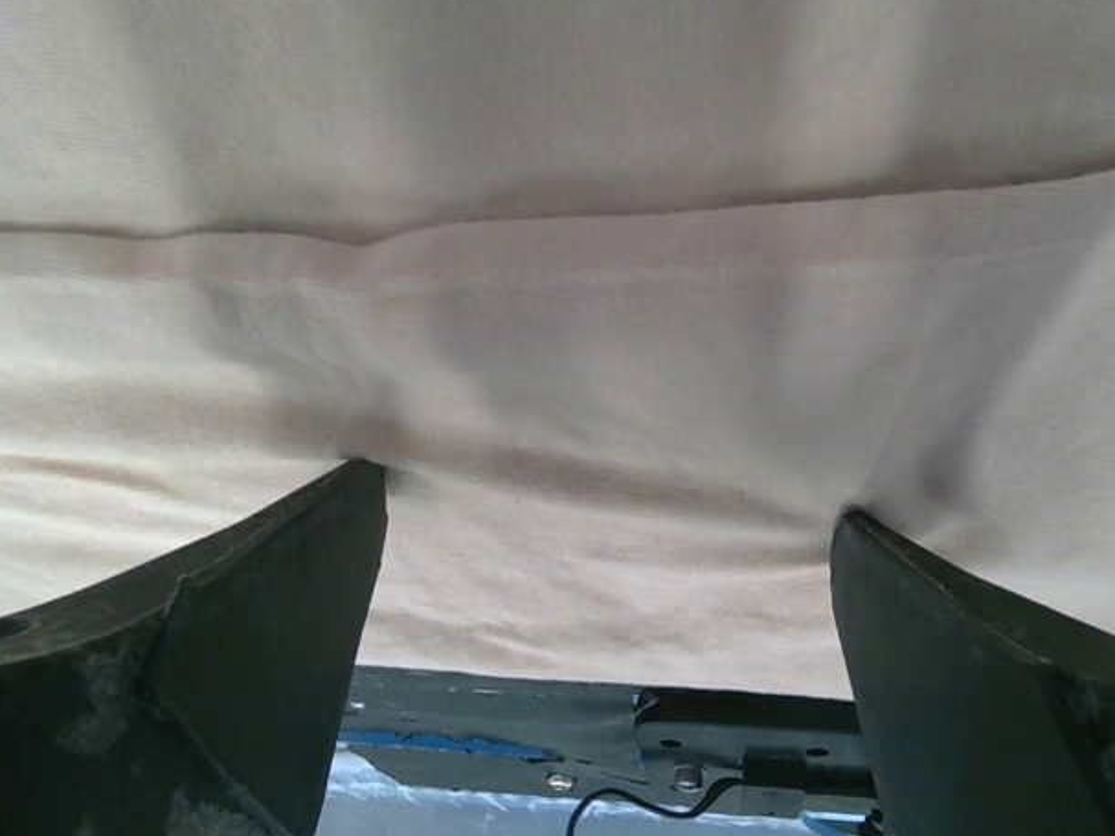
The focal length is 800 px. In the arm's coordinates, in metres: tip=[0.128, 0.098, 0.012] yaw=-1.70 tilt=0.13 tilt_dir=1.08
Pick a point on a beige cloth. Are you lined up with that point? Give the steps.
Beige cloth: at (1046, 348)
Where the gripper would land: (605, 509)
Offset right in the picture ≈ 0.065 m
Offset up in the picture ≈ 0.046 m
Picture right, in the arm's axes = (cos(yaw), sin(yaw)) = (cos(-1.70), sin(-1.70)) = (-0.129, -0.992)
Picture up, in the arm's axes = (-sin(yaw), cos(yaw)) = (0.992, -0.129)
Move = offset right × picture right + offset up × picture up = 0.065 × (-0.129, -0.992) + 0.046 × (0.992, -0.129) = (0.037, -0.070) m
Target = tip + move = (0.128, 0.098) + (0.037, -0.070) = (0.165, 0.028) m
Distance to move = √(0.037² + (-0.070)²) = 0.079 m
Lined up (within 0.02 m)? 0.079 ≥ 0.02, so no
